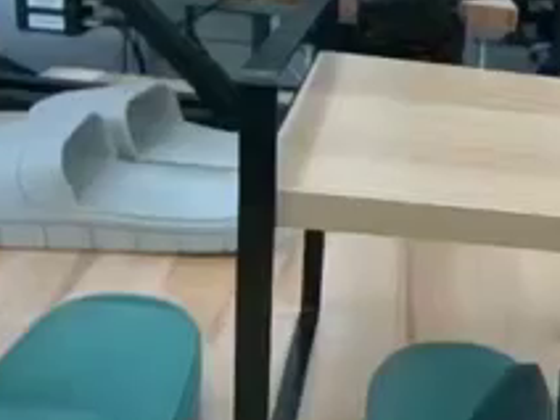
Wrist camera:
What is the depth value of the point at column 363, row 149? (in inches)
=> 11.7 inches
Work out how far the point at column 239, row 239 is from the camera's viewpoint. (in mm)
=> 262 millimeters
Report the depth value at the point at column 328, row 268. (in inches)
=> 21.6 inches
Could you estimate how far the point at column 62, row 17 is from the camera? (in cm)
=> 190.4 centimeters
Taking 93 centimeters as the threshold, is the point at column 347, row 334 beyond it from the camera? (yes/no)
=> No
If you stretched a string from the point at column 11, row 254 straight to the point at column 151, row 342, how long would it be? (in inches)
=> 7.3 inches
